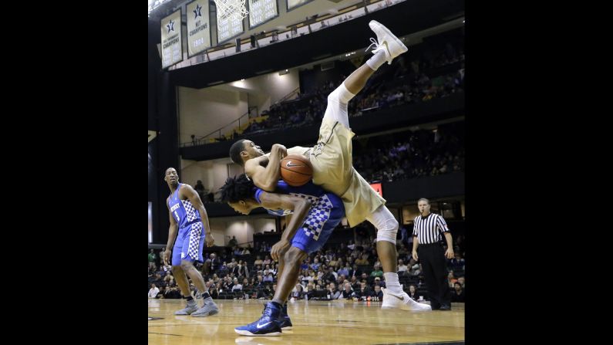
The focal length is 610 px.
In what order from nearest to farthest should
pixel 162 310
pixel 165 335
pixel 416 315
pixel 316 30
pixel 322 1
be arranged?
pixel 165 335 < pixel 416 315 < pixel 162 310 < pixel 322 1 < pixel 316 30

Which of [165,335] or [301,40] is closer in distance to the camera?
[165,335]

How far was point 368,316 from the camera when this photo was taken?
247 inches

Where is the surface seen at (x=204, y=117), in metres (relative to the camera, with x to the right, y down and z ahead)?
(-4.39, -2.36, 26.25)

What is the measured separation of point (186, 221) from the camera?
6.79 metres

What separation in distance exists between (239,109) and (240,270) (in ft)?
37.4

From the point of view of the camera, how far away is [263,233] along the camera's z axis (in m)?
24.6

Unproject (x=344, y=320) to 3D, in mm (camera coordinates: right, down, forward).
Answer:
(349, 1367, 5625)

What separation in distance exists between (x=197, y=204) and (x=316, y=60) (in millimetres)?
16155

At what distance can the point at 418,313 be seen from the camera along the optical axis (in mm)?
6391

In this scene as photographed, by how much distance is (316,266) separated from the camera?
1537cm

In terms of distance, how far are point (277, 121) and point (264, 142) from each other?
1635 millimetres

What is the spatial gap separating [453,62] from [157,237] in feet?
42.4

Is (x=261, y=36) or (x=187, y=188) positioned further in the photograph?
(x=261, y=36)

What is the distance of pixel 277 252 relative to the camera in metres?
3.61

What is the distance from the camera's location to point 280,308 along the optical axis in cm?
364

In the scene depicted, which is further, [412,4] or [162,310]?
[412,4]

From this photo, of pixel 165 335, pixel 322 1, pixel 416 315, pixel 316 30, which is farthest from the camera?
pixel 316 30

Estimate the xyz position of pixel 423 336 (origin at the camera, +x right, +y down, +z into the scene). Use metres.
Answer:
(0.71, 0.99, 3.70)

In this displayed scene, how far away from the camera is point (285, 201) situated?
12.2 feet

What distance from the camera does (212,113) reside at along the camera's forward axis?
86.9ft

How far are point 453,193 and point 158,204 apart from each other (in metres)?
12.1

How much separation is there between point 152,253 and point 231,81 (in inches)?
306
